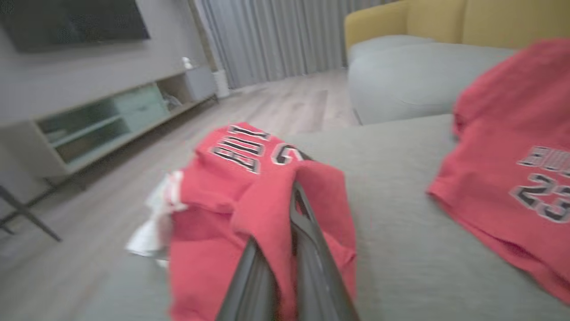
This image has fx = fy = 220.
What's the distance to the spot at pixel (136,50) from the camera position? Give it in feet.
Approx. 7.2 feet

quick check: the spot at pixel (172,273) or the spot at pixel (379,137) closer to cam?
The spot at pixel (172,273)

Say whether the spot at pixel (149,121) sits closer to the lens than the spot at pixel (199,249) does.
No

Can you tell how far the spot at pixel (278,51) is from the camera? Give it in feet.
Approx. 11.4 feet

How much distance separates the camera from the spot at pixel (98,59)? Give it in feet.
Approx. 6.0 feet

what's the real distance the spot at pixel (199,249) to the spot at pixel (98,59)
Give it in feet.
Approx. 8.1 feet

